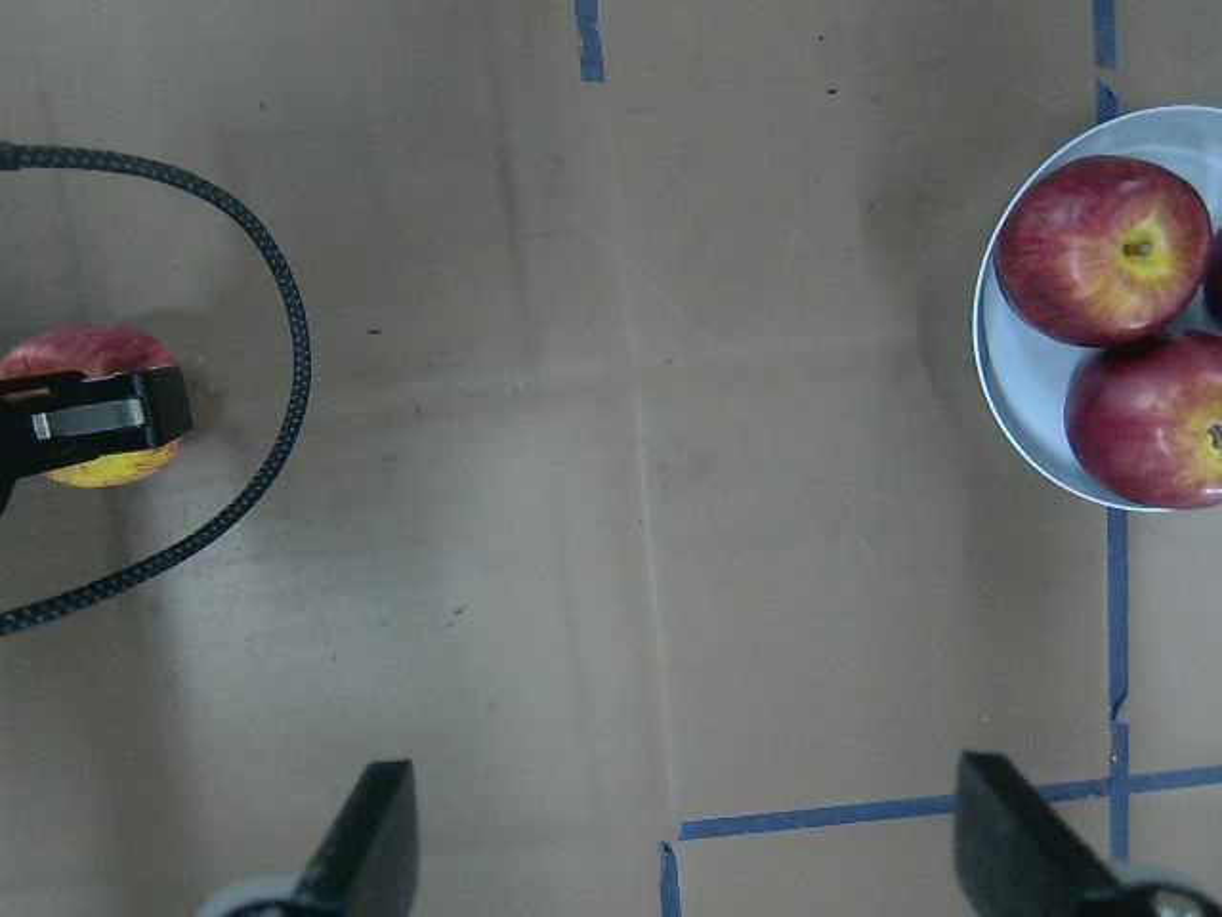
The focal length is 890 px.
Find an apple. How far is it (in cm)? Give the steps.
Location: (1104, 239)
Endpoints: (1085, 346), (1119, 156)
Size in the image = sqrt((1119 - 1085)^2 + (346 - 156)^2) = 193 px
Real size ≈ 7.7 cm
Depth = focal length * real size / size in the image = 890 * 7.7 / 193 = 35.5 cm
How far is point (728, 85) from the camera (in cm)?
40.7
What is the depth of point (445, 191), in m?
0.41
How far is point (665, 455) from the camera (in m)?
0.43
